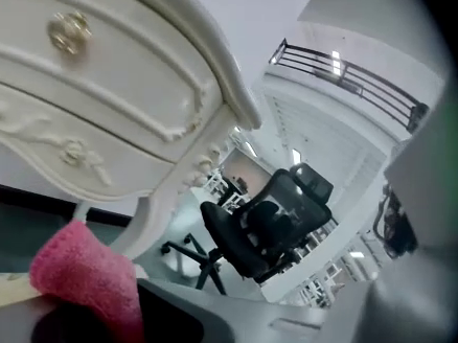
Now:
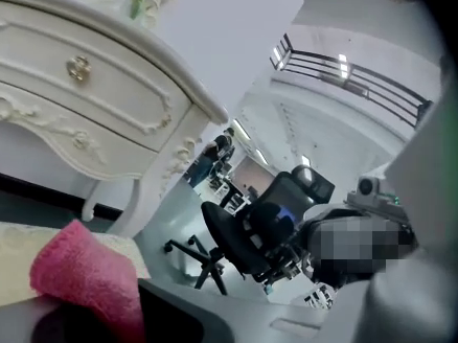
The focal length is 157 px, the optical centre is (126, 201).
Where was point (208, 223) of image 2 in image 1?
[207, 223]
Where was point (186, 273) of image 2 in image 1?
[184, 274]
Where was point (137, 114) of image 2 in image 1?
[160, 115]
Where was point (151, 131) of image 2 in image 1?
[174, 138]
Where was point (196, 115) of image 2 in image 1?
[225, 115]
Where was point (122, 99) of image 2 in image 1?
[141, 91]
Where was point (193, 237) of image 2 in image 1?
[189, 236]
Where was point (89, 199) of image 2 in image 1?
[81, 204]
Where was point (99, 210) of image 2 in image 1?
[95, 215]
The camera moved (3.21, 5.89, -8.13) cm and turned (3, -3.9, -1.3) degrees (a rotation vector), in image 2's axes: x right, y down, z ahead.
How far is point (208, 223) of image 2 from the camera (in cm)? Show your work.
Match in image 1: (207, 223)
Lens distortion: too large to triangulate
Depth ≈ 87.4 cm
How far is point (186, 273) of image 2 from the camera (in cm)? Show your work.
Match in image 1: (184, 274)
Lens distortion: too large to triangulate
Depth ≈ 103.7 cm
